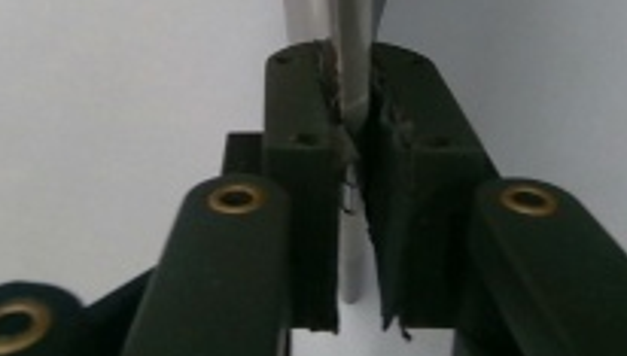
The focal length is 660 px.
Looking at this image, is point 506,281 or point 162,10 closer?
point 506,281

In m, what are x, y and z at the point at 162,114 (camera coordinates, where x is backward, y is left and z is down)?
(-0.195, 0.045, -0.019)

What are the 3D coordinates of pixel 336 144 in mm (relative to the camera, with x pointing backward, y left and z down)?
(-86, -3, -4)

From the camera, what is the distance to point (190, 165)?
18.8cm

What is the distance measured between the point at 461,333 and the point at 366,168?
0.098 ft

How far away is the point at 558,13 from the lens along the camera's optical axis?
0.200 m

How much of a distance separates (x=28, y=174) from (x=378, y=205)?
12.9 centimetres

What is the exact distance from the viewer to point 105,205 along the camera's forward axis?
0.184 m

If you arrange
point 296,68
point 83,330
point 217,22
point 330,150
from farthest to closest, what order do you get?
point 217,22 → point 296,68 → point 330,150 → point 83,330

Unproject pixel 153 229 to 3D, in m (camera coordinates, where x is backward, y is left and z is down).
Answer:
(-0.181, 0.043, 0.014)

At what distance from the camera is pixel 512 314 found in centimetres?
6.9

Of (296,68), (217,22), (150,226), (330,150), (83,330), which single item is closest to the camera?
(83,330)

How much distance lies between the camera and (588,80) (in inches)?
7.49

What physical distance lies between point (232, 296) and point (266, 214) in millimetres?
14

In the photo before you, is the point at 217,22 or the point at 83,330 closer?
the point at 83,330

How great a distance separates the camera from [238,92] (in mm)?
196

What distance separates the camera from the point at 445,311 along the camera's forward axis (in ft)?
0.300

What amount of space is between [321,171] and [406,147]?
11 millimetres

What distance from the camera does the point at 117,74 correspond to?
7.91 inches

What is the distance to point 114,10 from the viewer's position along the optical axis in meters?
0.211

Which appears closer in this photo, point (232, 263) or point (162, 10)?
point (232, 263)

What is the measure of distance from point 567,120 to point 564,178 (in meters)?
0.018

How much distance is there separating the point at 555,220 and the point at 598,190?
0.113 meters
